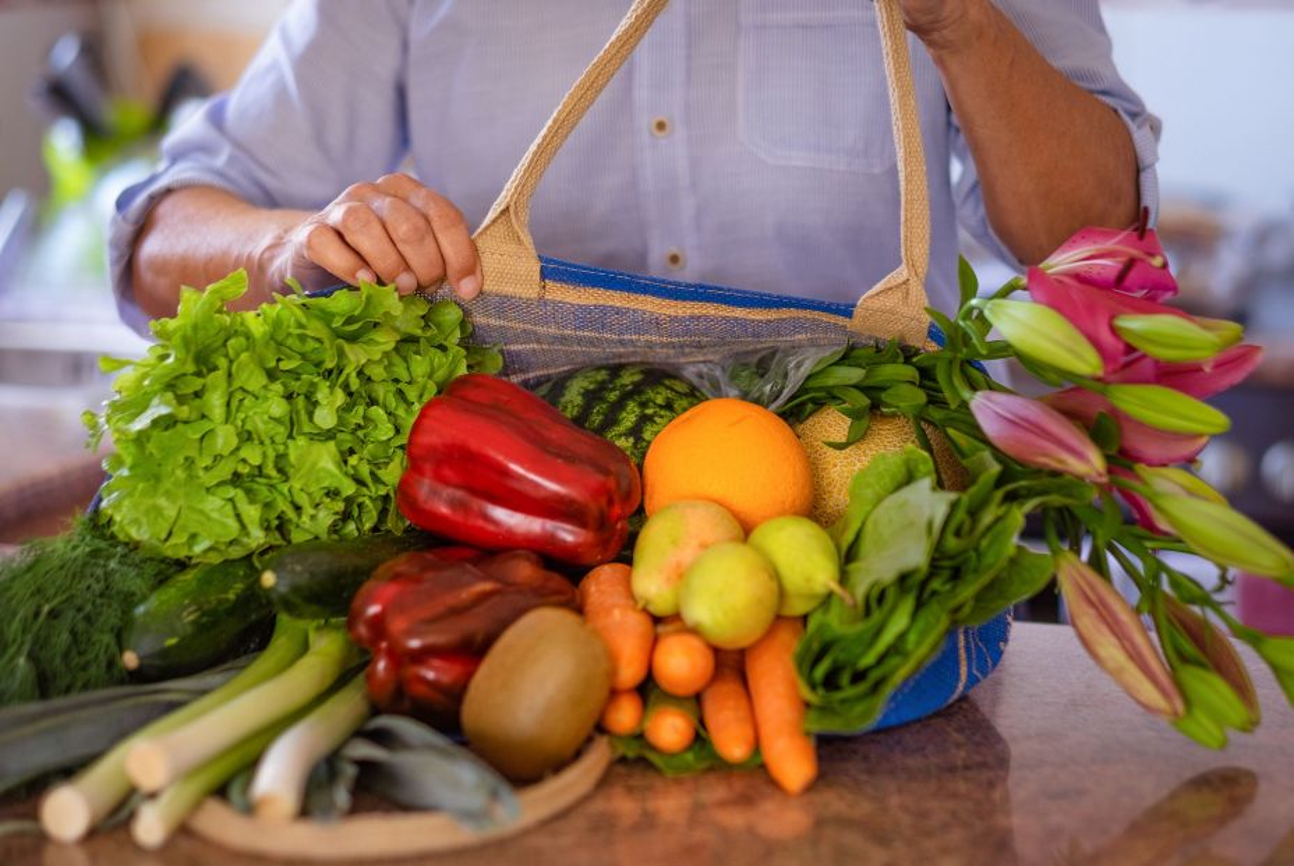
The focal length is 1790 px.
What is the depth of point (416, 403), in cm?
100.7
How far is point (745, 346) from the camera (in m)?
1.058
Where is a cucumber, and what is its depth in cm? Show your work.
Location: (329, 572)
Edge pixels: (267, 593), (432, 536)
Size in pixels = sqrt((432 - 267)^2 + (593 - 536)^2) = 175 px
Actual size ≈ 9.1 cm
Depth = focal length * actual size / size in pixels = 1790 * 9.1 / 175 = 93.1 cm
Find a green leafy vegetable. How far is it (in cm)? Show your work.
Location: (273, 419)
Edge pixels: (103, 494), (466, 332)
Size in pixels = sqrt((466 - 103)^2 + (494 - 332)^2) = 398 px
Actual size ≈ 21.5 cm
Depth = focal length * actual size / size in pixels = 1790 * 21.5 / 398 = 96.7 cm
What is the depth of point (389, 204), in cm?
101.0
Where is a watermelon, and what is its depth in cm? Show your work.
Location: (622, 402)
Edge pixels: (534, 391), (703, 399)
Size in pixels = sqrt((703 - 534)^2 + (399 - 391)^2) = 169 px
Actual size ≈ 10.0 cm
Depth = focal length * actual size / size in pixels = 1790 * 10.0 / 169 = 105.9 cm
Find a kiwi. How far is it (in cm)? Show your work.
Location: (537, 693)
Edge pixels: (497, 769), (579, 615)
Size in pixels = sqrt((579 - 497)^2 + (769 - 615)^2) = 174 px
Actual size ≈ 8.3 cm
Depth = focal length * actual size / size in pixels = 1790 * 8.3 / 174 = 85.4 cm
